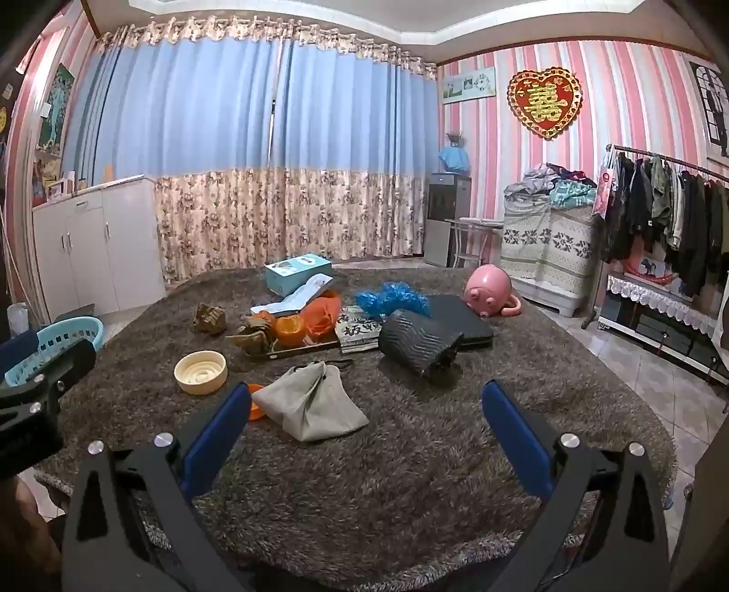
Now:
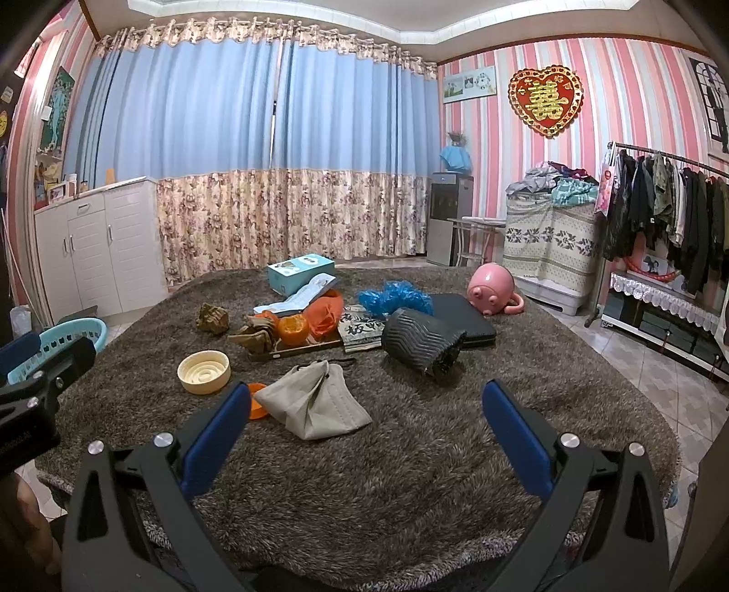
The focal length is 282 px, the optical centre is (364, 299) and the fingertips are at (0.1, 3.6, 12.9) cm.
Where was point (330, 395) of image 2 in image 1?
[327, 396]
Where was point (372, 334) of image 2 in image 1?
[368, 336]
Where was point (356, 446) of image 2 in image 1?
[353, 447]
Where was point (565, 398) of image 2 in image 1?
[562, 401]
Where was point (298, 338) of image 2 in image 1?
[295, 339]
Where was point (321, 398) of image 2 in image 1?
[318, 400]
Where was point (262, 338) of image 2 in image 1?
[259, 338]
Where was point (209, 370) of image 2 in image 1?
[206, 370]
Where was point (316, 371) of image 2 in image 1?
[313, 372]
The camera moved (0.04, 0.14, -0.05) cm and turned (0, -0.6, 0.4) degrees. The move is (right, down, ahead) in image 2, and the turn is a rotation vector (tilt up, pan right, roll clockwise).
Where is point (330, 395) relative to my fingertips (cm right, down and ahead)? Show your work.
Same point in image 1: (327, 396)
Lens distortion: small
With the camera's turn undone = (327, 396) rotated by (0, 0.6, -0.4) degrees = (331, 396)
Shift in x = 331 - 330 = 1 px, too small to triangulate
Depth ≈ 22.9 cm
Right of the camera ≈ -3.0 cm
Down from the camera ≈ 8.1 cm
Offset = (right, down, depth) - fingertips = (-3.0, 8.1, 22.9) - (0.1, 3.6, 12.9) = (-3.1, 4.5, 10.0) cm
Is that point where the fingertips would close? no
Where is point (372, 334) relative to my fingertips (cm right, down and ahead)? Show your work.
Same point in image 1: (368, 336)
Lens distortion: small
With the camera's turn undone = (368, 336) rotated by (0, 0.6, -0.4) degrees = (371, 336)
Shift in y = 336 - 334 = 2 px, too small to triangulate
Depth ≈ 34.0 cm
Right of the camera = (x - centre x) · depth / focal length = (372 - 364) · 34.0 / 282 = 1.0 cm
Down from the camera = (y - centre y) · depth / focal length = (334 - 299) · 34.0 / 282 = 4.2 cm
Offset = (right, down, depth) - fingertips = (1.0, 4.2, 34.0) - (0.1, 3.6, 12.9) = (0.9, 0.6, 21.1) cm
Is that point where the fingertips would close? no
